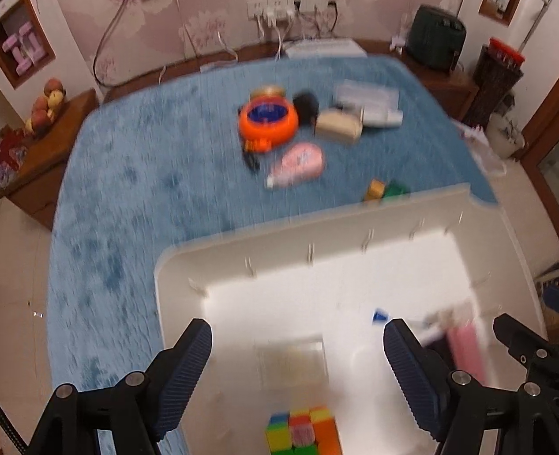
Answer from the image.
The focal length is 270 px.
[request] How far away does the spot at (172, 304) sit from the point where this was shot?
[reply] 19.5 centimetres
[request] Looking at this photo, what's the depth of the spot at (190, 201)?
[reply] 31.3 centimetres
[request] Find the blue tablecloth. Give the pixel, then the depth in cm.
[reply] (140, 186), 32.9 centimetres
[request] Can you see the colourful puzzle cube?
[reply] yes
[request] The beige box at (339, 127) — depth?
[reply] 32.6 centimetres
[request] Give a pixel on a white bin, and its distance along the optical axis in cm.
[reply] (180, 266), 20.7 centimetres
